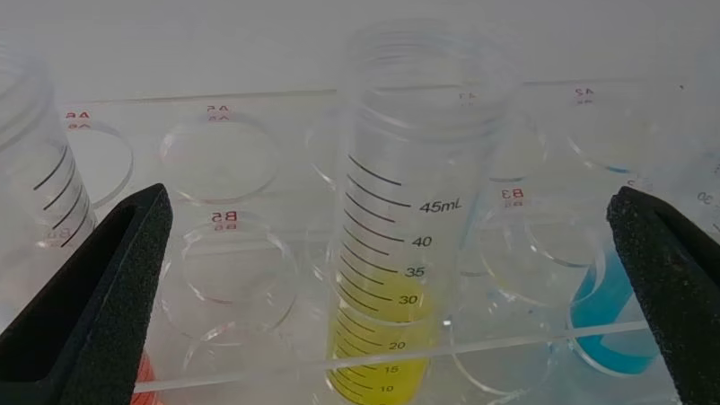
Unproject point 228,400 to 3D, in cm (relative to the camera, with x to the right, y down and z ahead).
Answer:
(-4.1, 6.2, 17.9)

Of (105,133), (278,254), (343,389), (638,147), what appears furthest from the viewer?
(638,147)

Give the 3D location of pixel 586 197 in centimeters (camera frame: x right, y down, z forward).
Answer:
(9.6, -0.2, 24.9)

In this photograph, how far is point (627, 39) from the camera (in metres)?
0.320

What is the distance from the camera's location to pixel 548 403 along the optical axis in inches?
7.53

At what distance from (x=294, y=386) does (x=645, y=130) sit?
205mm

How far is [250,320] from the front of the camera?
0.643 feet

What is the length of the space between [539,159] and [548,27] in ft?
0.327

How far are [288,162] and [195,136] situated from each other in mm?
41

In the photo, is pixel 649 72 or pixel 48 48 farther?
pixel 649 72

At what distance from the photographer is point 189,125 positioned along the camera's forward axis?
0.814ft

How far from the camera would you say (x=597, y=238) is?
23.6 cm

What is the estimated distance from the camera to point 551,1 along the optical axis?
0.334 metres

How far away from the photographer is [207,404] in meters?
0.178

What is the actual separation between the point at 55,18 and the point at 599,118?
0.266 m

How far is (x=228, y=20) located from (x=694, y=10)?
0.882ft

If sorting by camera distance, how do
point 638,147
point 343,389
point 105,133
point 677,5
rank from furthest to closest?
point 677,5 > point 638,147 > point 105,133 > point 343,389

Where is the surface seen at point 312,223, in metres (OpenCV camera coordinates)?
(-0.018, 0.008, 0.225)

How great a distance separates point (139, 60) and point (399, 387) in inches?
7.52

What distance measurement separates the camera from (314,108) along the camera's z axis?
26.3 centimetres

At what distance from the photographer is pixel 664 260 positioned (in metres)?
0.100

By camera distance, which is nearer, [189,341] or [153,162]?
[189,341]

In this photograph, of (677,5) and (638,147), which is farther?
(677,5)
